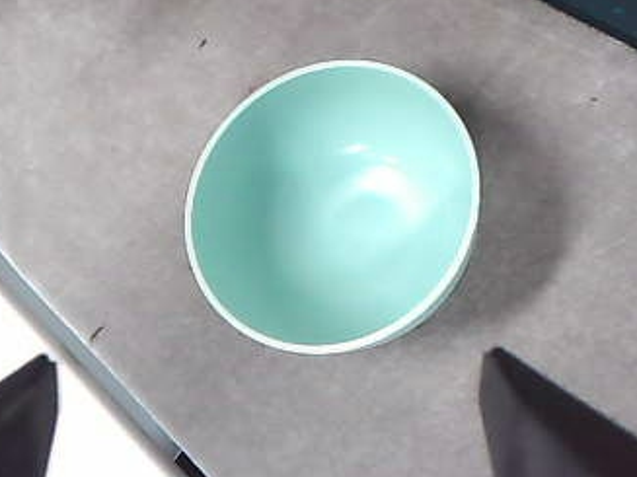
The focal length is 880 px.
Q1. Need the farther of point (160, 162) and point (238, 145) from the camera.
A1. That would be point (160, 162).

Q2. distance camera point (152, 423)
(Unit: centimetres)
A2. Roughly 41.2 cm from the viewpoint.

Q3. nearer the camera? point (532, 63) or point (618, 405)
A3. Point (618, 405) is closest.

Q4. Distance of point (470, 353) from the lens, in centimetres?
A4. Somewhere near 36.3 cm.

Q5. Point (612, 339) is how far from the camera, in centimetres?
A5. Its depth is about 34.6 cm.

